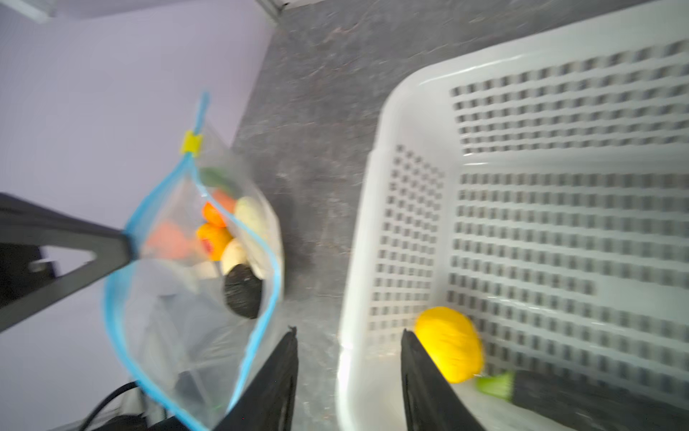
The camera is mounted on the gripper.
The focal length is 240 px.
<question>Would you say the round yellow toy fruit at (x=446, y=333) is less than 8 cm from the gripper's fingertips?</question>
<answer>no</answer>
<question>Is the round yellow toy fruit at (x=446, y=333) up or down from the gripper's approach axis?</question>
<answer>down</answer>
